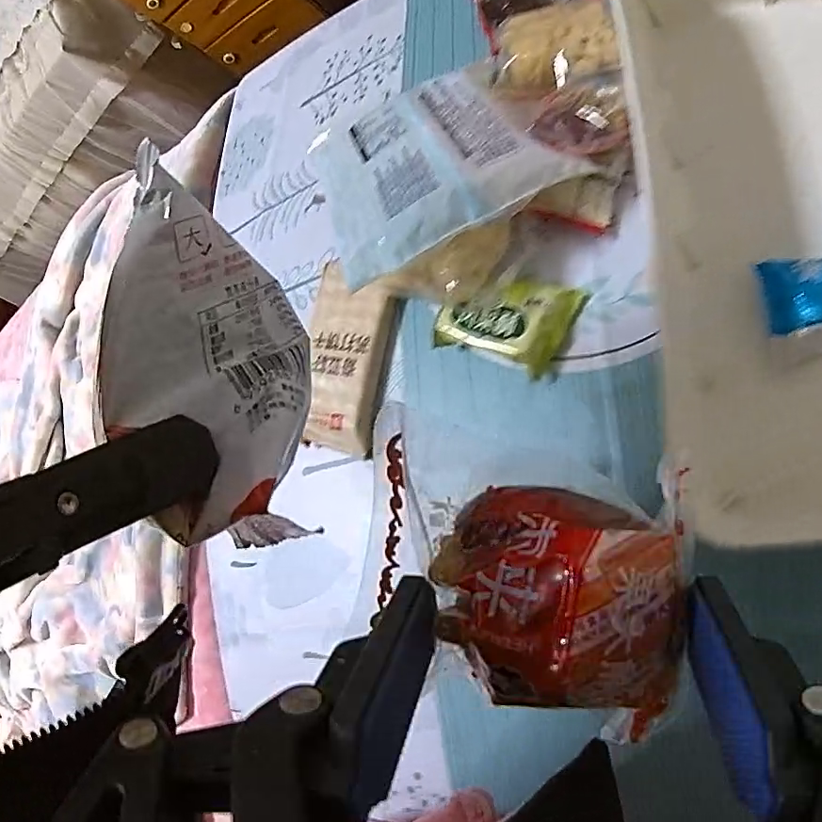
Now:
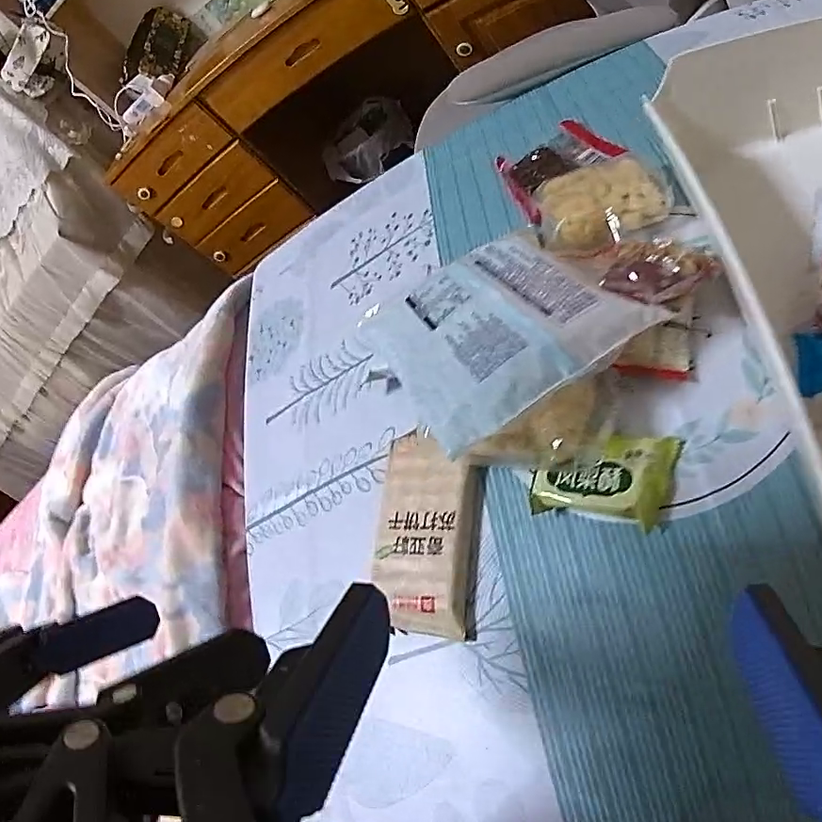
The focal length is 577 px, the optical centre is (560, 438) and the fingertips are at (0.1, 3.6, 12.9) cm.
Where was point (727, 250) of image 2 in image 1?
[637, 115]
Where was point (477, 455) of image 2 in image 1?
[391, 286]
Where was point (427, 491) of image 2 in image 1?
[349, 314]
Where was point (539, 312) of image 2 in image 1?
[460, 153]
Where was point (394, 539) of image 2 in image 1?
[316, 358]
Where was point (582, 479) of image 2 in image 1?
[481, 320]
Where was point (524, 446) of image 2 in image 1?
[427, 284]
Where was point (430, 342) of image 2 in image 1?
[361, 174]
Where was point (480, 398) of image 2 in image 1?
[388, 235]
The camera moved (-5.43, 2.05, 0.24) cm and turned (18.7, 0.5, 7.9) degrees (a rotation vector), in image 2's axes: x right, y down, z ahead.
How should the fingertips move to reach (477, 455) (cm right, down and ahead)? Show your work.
Match in image 1: (391, 286)
Lens distortion: too large to triangulate
Depth by eye ≈ 30.5 cm
Right of the camera = (x − centre x) × depth ÷ focal length = (477 − 560) × 30.5 ÷ 577 = -4.4 cm
Down from the camera = (y − centre y) × depth ÷ focal length = (455 − 438) × 30.5 ÷ 577 = 0.9 cm
Offset = (right, down, depth) − fingertips = (-4.4, 0.9, 30.5) − (0.1, 3.6, 12.9) = (-4.5, -2.7, 17.6) cm
Between the fingers? no
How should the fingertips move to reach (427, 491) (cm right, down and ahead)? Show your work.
Match in image 1: (349, 314)
Lens distortion: too large to triangulate
Depth by eye ≈ 32.3 cm
Right of the camera ≈ -7.7 cm
Down from the camera ≈ 3.1 cm
Offset = (right, down, depth) − fingertips = (-7.7, 3.1, 32.3) − (0.1, 3.6, 12.9) = (-7.8, -0.5, 19.4) cm
Between the fingers? no
